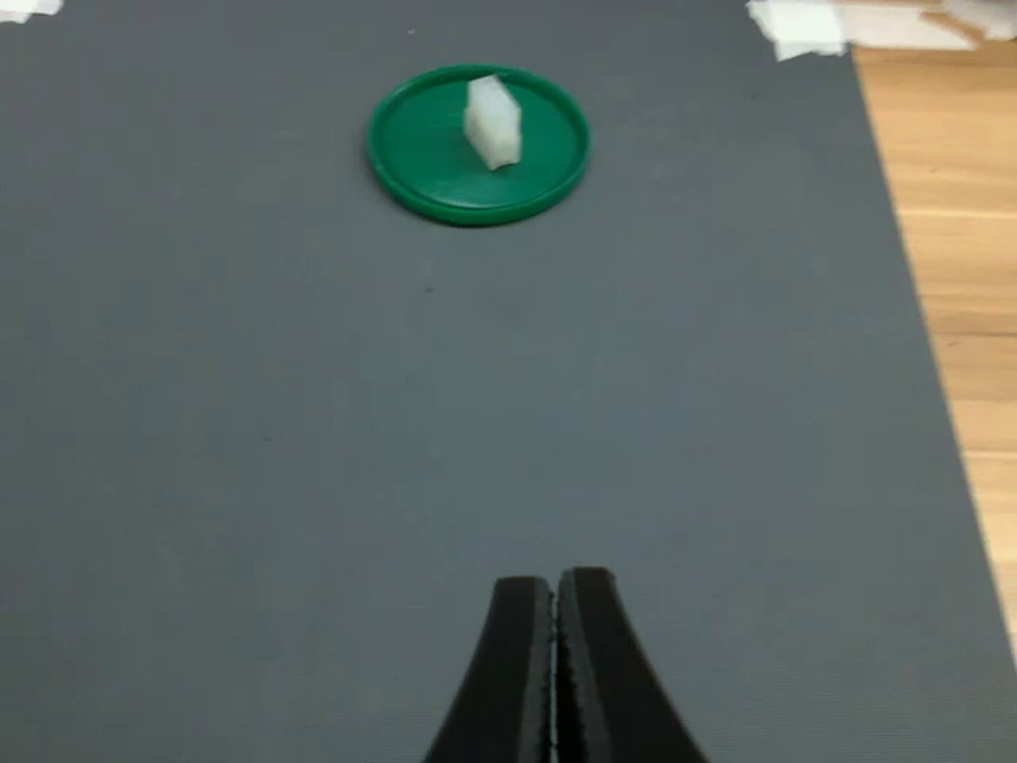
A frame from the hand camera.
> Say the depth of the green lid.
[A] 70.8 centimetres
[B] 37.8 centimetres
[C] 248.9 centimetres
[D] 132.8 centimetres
[B] 37.8 centimetres
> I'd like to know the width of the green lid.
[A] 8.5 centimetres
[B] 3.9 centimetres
[A] 8.5 centimetres
